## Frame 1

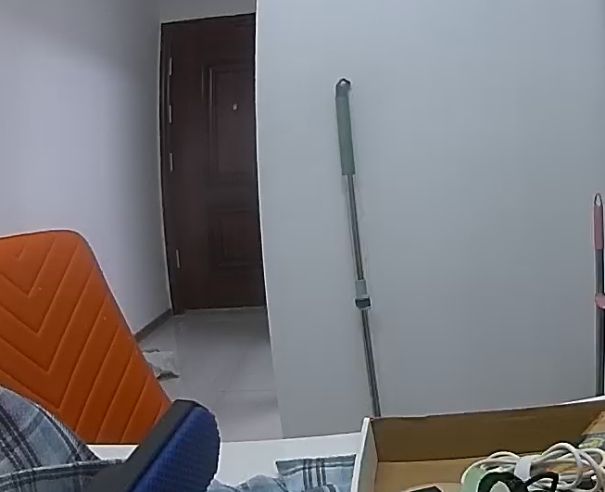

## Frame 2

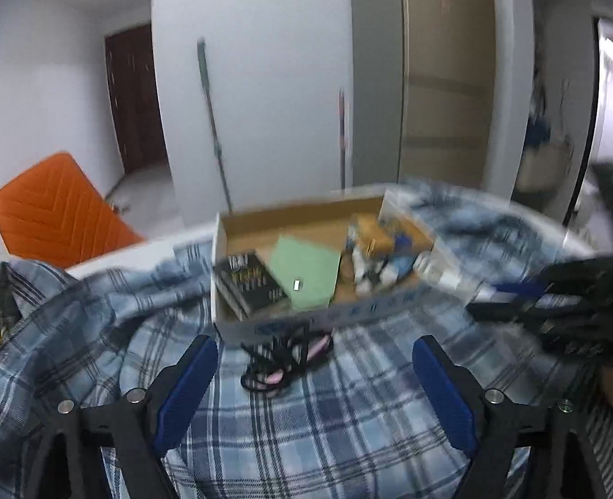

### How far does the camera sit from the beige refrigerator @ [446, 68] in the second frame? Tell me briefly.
It's 0.83m away.

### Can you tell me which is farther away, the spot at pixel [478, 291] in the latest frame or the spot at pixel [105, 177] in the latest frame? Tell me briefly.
The spot at pixel [105, 177] in the latest frame is further away.

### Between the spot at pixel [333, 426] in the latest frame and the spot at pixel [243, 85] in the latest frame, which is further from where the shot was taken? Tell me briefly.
My answer is the spot at pixel [243, 85] in the latest frame.

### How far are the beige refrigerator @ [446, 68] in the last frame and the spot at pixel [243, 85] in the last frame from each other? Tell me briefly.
approx 0.89m

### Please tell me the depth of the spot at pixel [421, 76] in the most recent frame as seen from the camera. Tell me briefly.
About 0.83m from the camera.

